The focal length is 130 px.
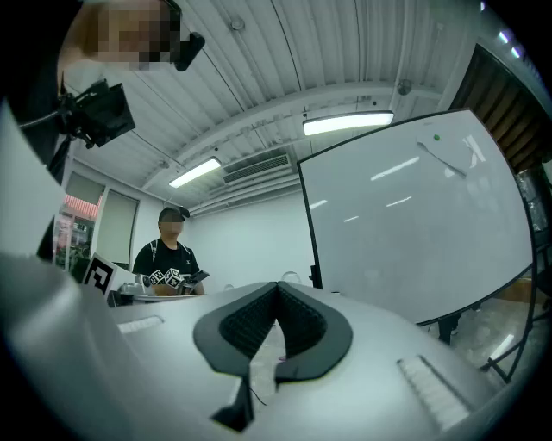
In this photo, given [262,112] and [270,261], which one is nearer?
[262,112]

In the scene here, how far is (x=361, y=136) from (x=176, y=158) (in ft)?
7.745

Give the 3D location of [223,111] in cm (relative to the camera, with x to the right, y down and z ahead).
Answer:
(-65.9, -132.4, 127.2)

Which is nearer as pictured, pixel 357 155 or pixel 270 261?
pixel 357 155

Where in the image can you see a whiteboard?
(414, 216)

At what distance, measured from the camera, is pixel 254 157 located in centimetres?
211.2

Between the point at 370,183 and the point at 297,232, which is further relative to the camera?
the point at 297,232

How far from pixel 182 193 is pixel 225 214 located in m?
1.230

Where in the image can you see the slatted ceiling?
(260, 60)

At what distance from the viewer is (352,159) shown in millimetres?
542

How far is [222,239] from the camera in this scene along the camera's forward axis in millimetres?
3073

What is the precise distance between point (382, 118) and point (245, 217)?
3.028 m

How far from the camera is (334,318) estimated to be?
6.3 cm

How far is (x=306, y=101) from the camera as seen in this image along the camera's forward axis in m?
1.092

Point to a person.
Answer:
[169,258]

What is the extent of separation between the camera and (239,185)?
2496 millimetres

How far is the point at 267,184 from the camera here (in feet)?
7.732

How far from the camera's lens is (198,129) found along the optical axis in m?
1.441

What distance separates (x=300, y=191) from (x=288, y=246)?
118.5cm

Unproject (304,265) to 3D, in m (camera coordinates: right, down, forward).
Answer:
(0.511, 0.903, 2.374)
